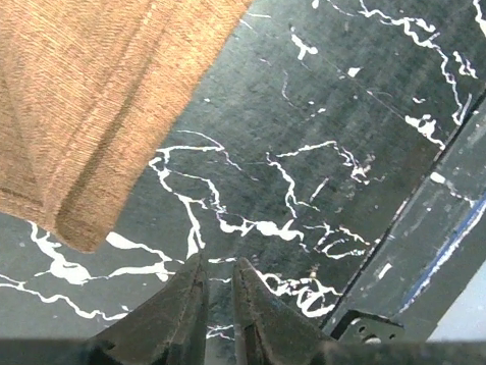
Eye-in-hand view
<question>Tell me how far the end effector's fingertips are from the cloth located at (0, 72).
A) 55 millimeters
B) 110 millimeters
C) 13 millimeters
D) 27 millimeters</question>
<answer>B</answer>
